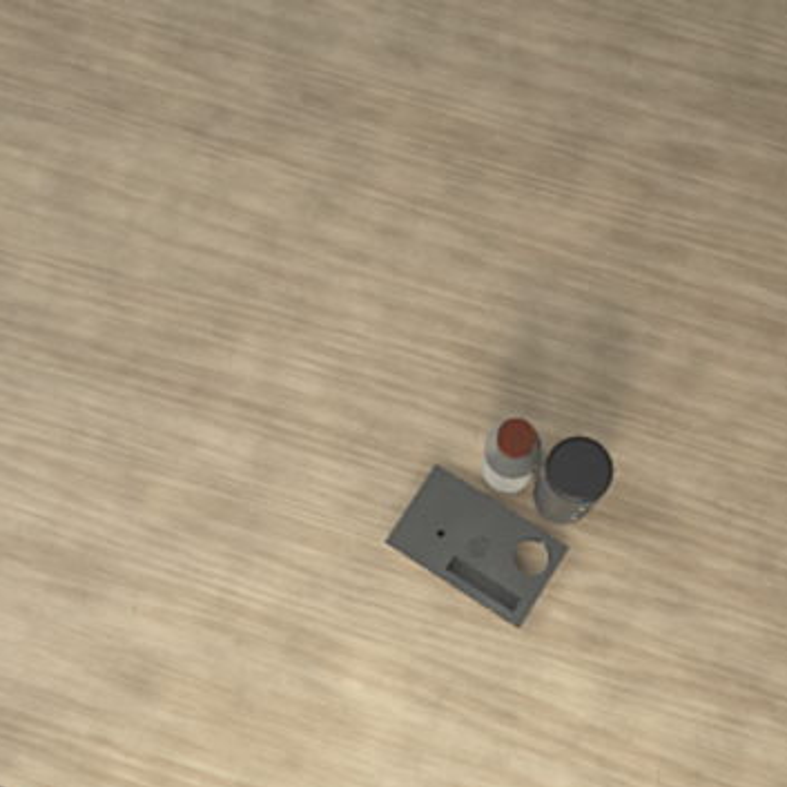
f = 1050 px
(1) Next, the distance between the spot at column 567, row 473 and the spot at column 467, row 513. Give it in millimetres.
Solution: 139 millimetres
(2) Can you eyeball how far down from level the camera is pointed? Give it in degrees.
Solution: 75 degrees
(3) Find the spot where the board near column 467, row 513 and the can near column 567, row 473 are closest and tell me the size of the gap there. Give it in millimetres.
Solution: 12 millimetres
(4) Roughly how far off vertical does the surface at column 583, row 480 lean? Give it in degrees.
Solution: 90 degrees
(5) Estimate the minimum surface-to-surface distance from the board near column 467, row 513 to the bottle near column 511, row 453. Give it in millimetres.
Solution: 9 millimetres
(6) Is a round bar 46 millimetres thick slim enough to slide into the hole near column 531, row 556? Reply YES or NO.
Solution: NO
